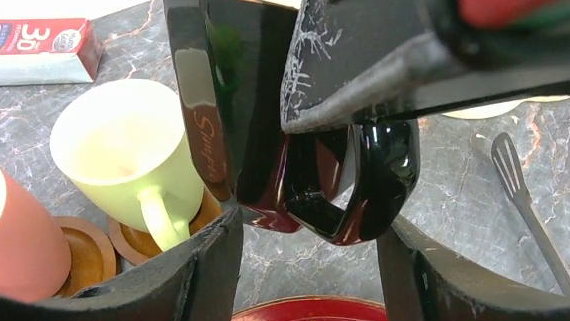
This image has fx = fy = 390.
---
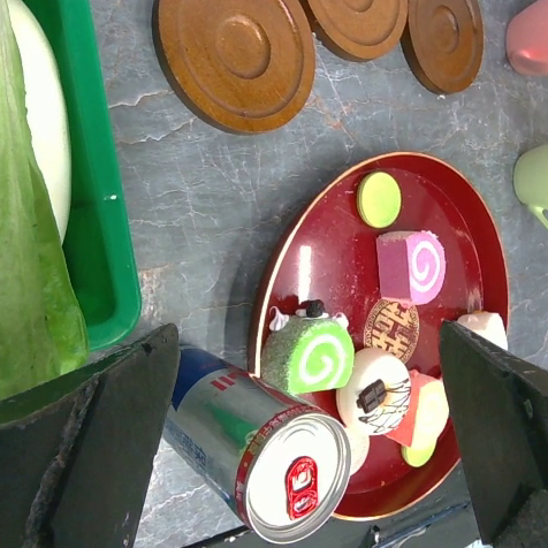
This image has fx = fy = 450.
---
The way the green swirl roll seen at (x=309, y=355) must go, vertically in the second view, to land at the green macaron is up.
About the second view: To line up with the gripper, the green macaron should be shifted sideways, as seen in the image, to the left.
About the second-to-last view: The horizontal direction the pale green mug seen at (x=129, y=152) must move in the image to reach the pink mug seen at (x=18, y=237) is left.
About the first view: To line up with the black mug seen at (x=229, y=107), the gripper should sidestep left.
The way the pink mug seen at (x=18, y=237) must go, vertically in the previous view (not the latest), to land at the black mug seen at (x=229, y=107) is up.
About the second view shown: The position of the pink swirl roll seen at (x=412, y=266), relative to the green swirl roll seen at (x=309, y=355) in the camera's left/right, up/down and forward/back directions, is 0.080 m right, 0.059 m up and 0.055 m forward.
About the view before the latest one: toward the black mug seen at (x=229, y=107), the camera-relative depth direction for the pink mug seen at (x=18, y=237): closer
